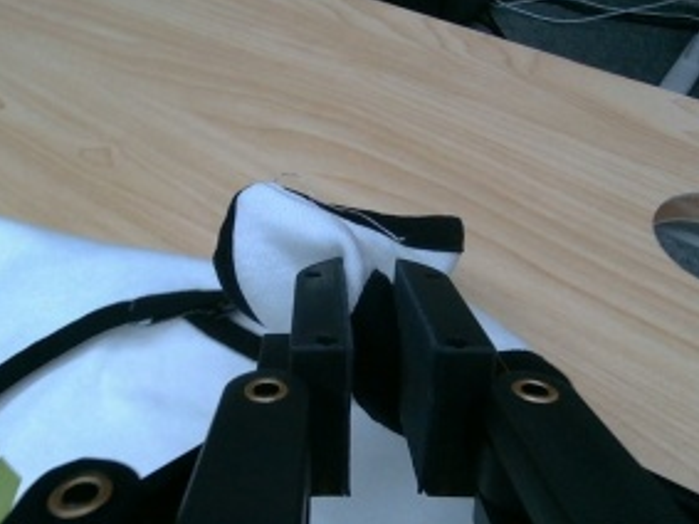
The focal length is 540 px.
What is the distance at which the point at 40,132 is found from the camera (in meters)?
0.255

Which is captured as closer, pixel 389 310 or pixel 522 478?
pixel 522 478

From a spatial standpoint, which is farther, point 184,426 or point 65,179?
point 65,179

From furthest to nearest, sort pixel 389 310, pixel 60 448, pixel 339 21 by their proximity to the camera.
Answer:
1. pixel 339 21
2. pixel 60 448
3. pixel 389 310

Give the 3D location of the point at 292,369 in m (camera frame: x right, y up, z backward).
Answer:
(-0.008, -0.015, -0.075)

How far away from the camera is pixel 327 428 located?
0.252ft

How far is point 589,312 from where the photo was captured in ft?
0.626

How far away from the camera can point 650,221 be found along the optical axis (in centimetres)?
21.7

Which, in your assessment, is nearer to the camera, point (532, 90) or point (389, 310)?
point (389, 310)

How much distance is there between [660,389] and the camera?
0.173 m

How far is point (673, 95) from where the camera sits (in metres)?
0.269

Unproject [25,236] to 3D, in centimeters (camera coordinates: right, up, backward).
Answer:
(-12.2, 1.0, -19.5)

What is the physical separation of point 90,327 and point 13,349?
26mm

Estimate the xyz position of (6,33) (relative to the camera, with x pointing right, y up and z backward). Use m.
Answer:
(-0.210, 0.140, -0.315)

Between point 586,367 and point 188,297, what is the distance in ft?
0.437

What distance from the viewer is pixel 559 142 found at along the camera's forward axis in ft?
0.810

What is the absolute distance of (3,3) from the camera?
0.339 meters

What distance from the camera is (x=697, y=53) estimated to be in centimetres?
144.6

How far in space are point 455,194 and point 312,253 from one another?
0.393ft

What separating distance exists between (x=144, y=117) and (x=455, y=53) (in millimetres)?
167

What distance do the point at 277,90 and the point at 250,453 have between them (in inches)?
9.54

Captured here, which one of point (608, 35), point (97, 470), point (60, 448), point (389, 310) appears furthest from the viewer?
point (608, 35)

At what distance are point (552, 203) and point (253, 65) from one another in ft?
0.560
